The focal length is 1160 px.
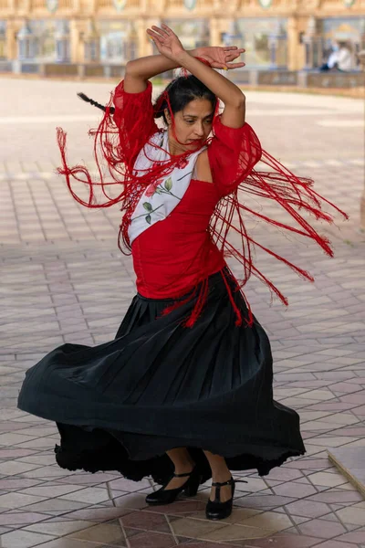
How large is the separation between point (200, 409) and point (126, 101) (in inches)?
38.7

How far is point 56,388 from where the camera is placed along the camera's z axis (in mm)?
3396

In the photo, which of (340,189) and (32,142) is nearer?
(340,189)

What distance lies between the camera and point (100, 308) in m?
7.00

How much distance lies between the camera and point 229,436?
11.1 feet

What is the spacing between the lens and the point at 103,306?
23.1ft

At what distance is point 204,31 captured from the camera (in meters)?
49.7

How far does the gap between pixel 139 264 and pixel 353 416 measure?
158cm

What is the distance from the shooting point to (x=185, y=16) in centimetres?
5047

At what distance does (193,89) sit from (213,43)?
4647cm

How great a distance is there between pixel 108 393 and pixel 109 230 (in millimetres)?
6639

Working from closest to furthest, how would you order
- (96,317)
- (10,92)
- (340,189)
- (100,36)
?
(96,317)
(340,189)
(10,92)
(100,36)

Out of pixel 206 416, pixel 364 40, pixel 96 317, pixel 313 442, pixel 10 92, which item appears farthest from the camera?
pixel 364 40

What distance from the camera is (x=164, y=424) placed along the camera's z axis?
333 centimetres

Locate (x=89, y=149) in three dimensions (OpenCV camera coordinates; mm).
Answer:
(-1308, -1759, 16438)

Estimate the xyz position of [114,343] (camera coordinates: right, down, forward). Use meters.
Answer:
(-0.21, 0.21, 3.54)

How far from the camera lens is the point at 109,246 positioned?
9180mm

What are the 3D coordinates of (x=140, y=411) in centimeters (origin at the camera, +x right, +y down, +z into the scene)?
(-12, 39, 334)

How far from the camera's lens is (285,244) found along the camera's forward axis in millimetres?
9195

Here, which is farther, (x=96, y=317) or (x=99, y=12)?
(x=99, y=12)

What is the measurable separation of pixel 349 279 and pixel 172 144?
4497 millimetres

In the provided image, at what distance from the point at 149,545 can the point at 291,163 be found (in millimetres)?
11658
